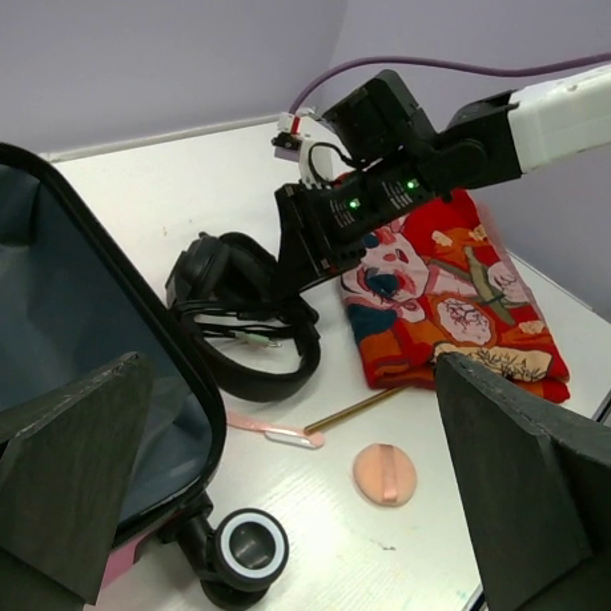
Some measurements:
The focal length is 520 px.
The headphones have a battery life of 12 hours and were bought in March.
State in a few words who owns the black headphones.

Can't tell from the photo.

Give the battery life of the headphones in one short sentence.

The headphones have a battery life of 12 hours.

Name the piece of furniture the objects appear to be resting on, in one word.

Table

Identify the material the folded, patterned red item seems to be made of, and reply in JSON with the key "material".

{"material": "fabric"}

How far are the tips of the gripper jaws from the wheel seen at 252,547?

27.0 cm, roughly.

